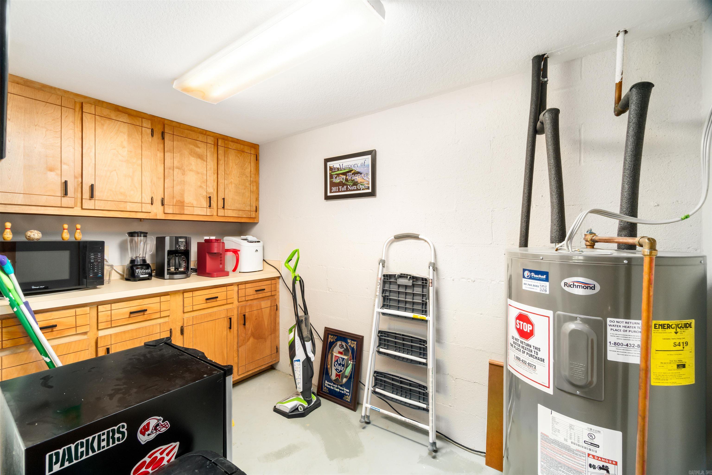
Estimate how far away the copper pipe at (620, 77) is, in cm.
131.4
